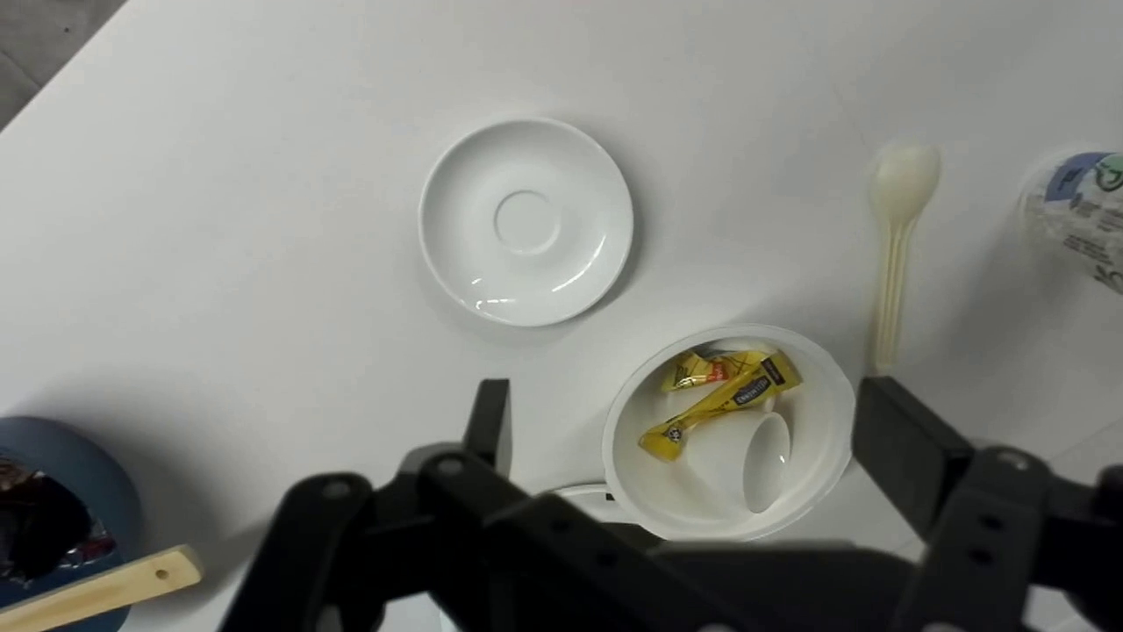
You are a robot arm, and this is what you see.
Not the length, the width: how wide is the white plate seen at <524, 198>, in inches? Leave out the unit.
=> 4.8
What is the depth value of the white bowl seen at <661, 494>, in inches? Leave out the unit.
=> 16.6
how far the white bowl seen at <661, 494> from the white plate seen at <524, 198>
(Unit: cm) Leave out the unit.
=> 21.0
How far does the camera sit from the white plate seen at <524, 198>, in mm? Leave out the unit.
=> 369
